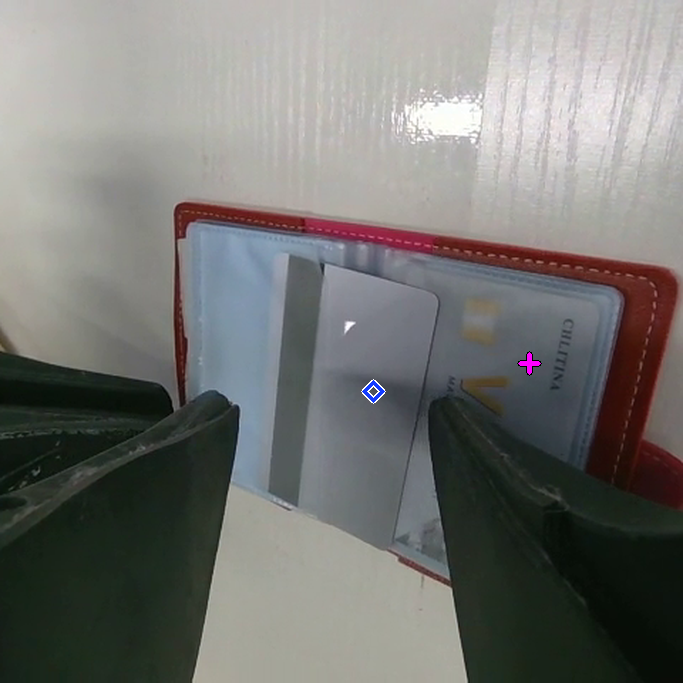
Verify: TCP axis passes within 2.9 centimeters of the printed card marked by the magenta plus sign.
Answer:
no
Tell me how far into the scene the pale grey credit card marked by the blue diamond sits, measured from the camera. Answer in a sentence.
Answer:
The depth at the pale grey credit card marked by the blue diamond is 16.4 centimeters.
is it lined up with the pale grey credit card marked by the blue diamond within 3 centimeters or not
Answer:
yes
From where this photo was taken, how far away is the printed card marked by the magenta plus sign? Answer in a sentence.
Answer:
The distance between the camera and the printed card marked by the magenta plus sign comes out to 14.0 centimeters.
